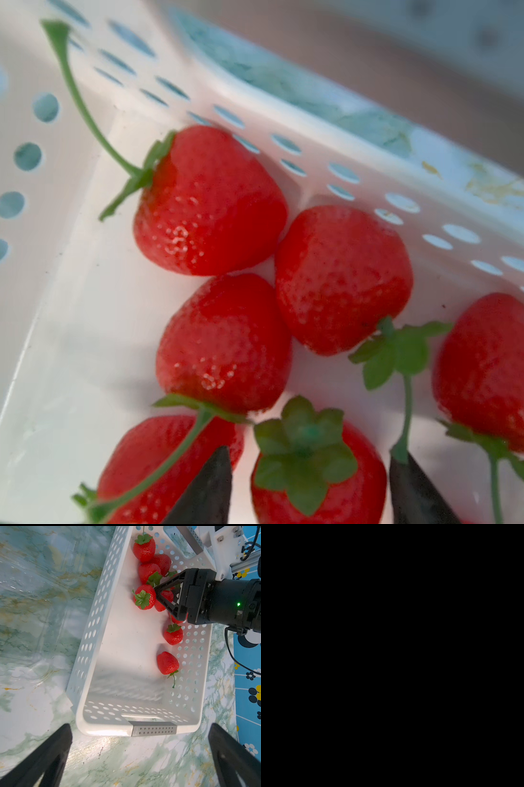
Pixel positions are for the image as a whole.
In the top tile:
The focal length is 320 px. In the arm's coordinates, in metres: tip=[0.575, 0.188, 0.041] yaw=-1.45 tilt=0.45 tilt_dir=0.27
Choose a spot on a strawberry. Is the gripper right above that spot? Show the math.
Strawberry: pixel (321, 516)
Going straight down, the gripper lands at: (303, 463)
Offset right in the picture ≈ 0.005 m
Offset up in the picture ≈ -0.005 m
Picture right, in the arm's axes = (cos(yaw), sin(yaw)) = (cos(-1.45), sin(-1.45)) = (0.121, -0.993)
Picture up, in the arm's axes = (-sin(yaw), cos(yaw)) = (0.993, 0.121)
Move = offset right × picture right + offset up × picture up = 0.005 × (0.121, -0.993) + (-0.005) × (0.993, 0.121) = (-0.004, -0.006) m
New position = tip + move = (0.575, 0.188) + (-0.004, -0.006) = (0.571, 0.182) m
Length of the move = √((-0.004)² + (-0.006)²) = 0.007 m
Lined up (within 0.02 m)? 0.007 < 0.02, so yes
